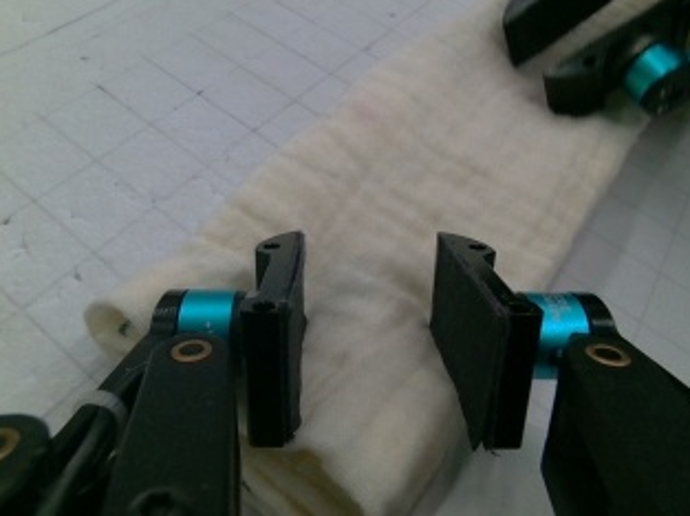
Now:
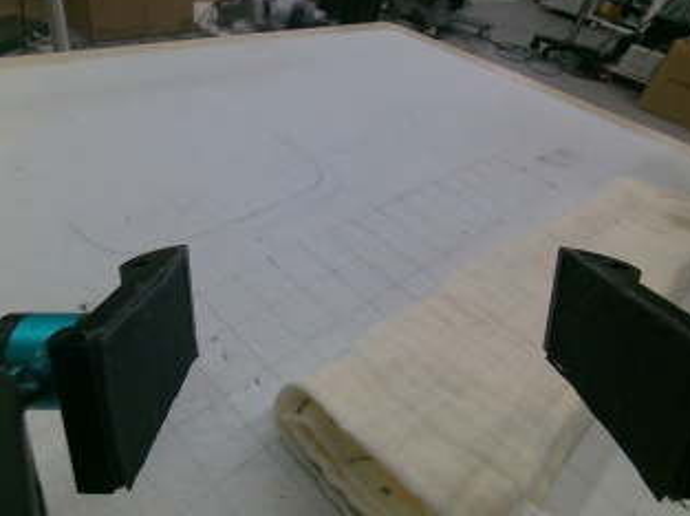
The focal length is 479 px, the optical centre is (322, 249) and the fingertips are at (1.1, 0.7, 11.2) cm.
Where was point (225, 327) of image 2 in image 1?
[25, 199]
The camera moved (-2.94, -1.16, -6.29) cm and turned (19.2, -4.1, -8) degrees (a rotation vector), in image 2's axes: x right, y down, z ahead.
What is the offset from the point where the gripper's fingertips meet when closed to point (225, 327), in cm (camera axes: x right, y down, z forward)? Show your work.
Same point in image 1: (25, 199)
Lens distortion: small
Corrected for the turn = (25, 199) rotated by (-19.2, 4.1, 8) degrees = (67, 322)
Parallax in x = 67 - 225 = -158 px
Pixels from centre = 67 - 322 = -255 px
Depth = (focal length * move right - pixels from centre * move ahead) / parallax = (479 * (-2.94) - (-255) * (-6.29)) / (-158) = (-1408.26 - 1603.95) / (-158) = -3012.21 / (-158) = 19.1 cm
Right of the camera = (x - centre x) * depth / focal length = (225 - 322) * 19.1 / 479 = -3.9 cm
Down from the camera = (y - centre y) * depth / focal length = (327 - 249) * 19.1 / 479 = 3.1 cm
From the fingertips = (right, down, depth) - fingertips = (-3.9, 3.1, 19.1) - (1.1, 0.7, 11.2) = (-5.0, 2.4, 7.9) cm
Between the fingers? no
